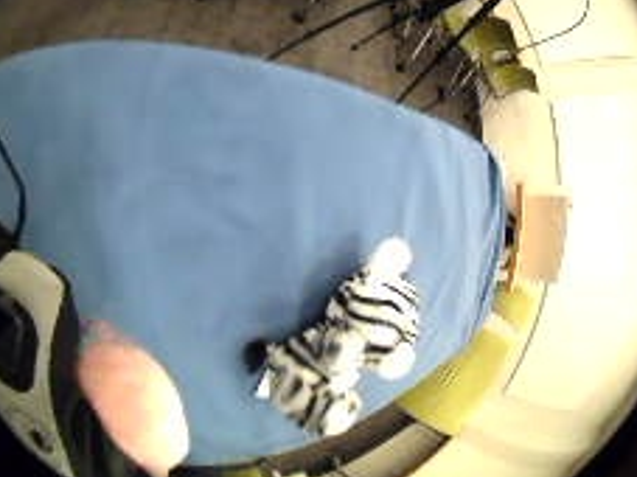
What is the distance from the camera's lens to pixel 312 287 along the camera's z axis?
0.19 m

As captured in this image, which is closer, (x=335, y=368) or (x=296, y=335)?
(x=335, y=368)

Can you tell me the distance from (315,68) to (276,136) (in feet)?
3.82

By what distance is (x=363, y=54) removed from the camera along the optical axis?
3.529 ft

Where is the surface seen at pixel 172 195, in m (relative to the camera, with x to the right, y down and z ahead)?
(-0.096, -0.027, 0.118)

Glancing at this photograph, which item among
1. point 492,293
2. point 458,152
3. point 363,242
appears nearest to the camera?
point 363,242

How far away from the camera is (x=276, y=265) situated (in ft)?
0.55

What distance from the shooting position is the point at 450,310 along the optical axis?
0.35 metres

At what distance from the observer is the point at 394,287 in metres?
0.17

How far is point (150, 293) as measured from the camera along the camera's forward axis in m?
0.12

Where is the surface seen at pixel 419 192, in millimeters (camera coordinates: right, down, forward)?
(127, -56, 246)

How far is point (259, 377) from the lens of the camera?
176 millimetres

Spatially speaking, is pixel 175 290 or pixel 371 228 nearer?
pixel 175 290

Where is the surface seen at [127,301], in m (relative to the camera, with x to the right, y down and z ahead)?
(-0.132, 0.048, 0.111)

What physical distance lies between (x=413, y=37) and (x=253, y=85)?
218.5cm

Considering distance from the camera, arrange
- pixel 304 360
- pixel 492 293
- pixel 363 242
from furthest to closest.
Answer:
pixel 492 293 → pixel 363 242 → pixel 304 360

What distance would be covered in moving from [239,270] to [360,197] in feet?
0.41

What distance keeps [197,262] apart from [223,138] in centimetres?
8.9

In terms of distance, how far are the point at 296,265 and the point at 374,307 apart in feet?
0.23

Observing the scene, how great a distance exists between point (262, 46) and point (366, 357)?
123.2 centimetres

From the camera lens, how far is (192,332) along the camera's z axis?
0.14 metres

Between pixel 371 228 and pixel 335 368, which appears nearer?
pixel 335 368

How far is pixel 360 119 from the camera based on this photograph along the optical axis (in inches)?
7.26
